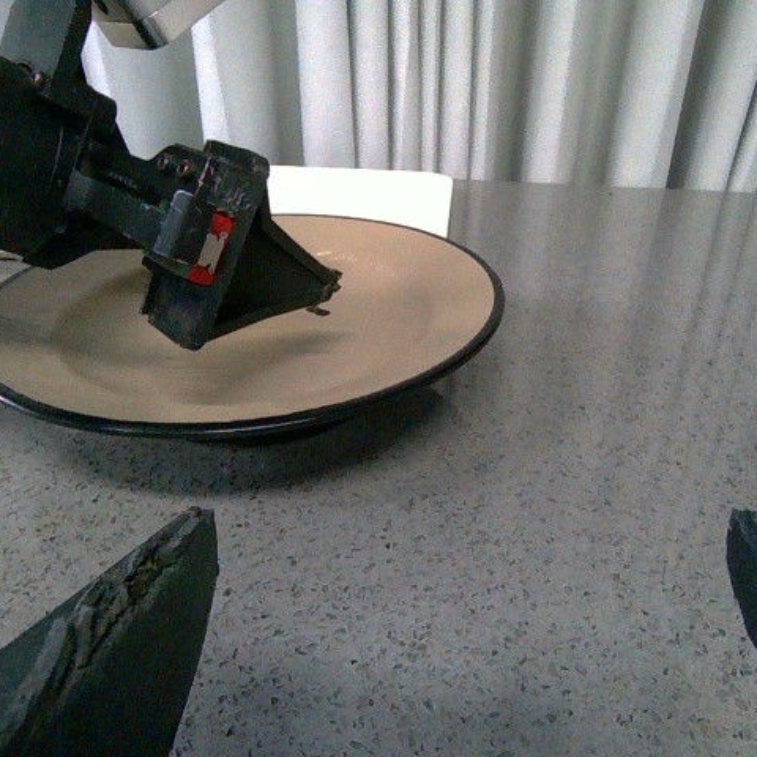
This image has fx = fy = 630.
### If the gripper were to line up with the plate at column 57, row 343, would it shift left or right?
left

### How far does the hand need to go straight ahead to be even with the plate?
152mm

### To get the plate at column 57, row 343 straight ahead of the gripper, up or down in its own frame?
down

